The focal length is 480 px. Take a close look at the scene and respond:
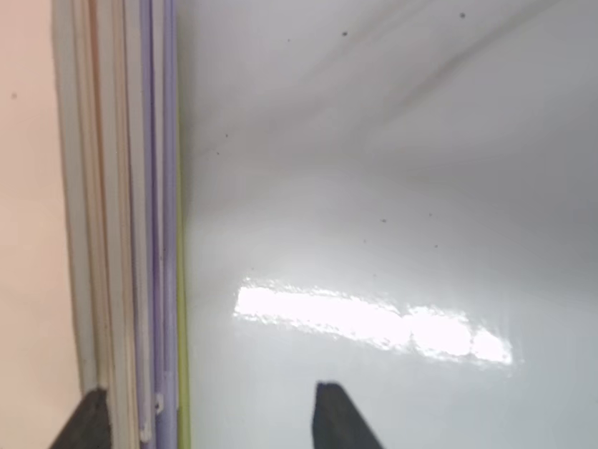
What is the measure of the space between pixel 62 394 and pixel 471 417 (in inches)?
4.69

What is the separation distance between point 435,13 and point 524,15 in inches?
0.85

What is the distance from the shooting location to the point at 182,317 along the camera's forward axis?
0.567 ft

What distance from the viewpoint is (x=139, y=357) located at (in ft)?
0.470

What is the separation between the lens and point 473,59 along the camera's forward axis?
0.456 ft

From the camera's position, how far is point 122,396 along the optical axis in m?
0.136

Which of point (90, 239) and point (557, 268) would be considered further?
point (557, 268)

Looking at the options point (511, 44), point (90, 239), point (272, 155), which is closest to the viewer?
point (90, 239)

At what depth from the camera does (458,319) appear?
15.8 cm

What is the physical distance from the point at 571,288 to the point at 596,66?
5.5cm

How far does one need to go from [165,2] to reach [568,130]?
11.4 cm

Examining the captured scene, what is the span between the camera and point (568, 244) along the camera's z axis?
14.7cm

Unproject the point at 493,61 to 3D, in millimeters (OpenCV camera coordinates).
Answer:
(51, -42, 138)

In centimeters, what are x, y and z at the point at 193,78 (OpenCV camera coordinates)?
(-3.6, -4.7, 15.5)

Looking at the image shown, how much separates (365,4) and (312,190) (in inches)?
2.16

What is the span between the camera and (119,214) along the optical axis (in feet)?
0.396

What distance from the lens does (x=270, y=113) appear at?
15.3 cm

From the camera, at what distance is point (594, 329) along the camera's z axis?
0.151 metres

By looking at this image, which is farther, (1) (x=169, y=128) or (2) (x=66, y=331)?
(1) (x=169, y=128)

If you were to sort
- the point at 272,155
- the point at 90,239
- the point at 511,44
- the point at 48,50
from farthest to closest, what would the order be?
the point at 272,155 → the point at 511,44 → the point at 90,239 → the point at 48,50

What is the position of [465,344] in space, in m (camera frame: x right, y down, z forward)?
(0.046, 0.031, 0.159)

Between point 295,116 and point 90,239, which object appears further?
point 295,116

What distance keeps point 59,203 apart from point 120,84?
0.032 metres
